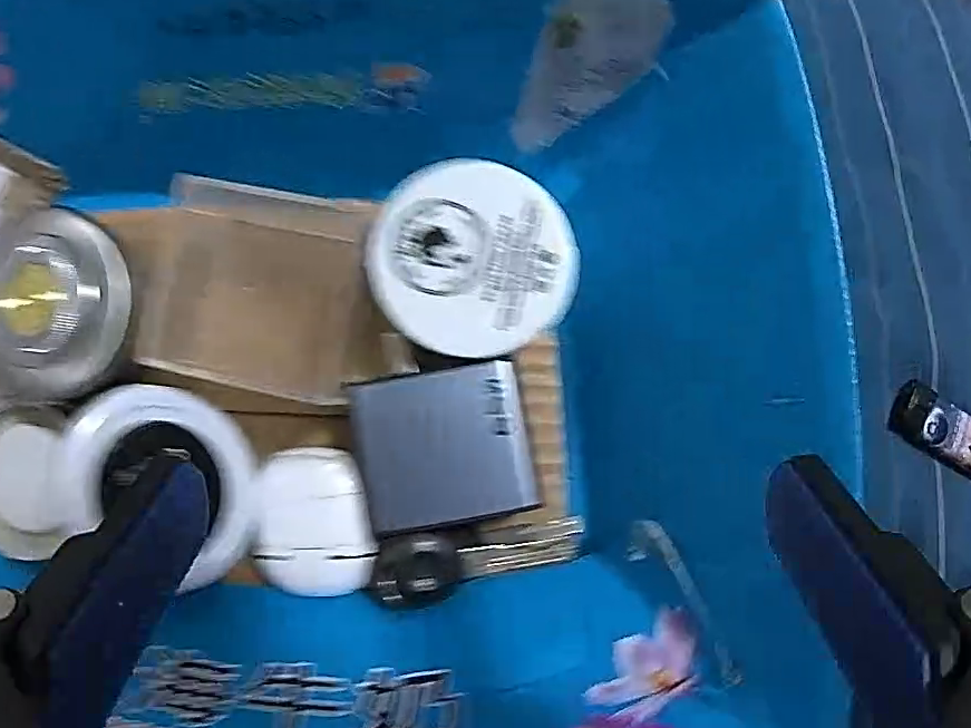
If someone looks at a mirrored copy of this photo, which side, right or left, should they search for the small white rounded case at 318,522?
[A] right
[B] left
A
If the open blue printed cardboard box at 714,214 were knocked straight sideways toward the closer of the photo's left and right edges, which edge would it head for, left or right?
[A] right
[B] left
A
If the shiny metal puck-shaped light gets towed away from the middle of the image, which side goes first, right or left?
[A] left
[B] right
A
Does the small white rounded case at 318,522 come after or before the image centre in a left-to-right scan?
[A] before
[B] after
A
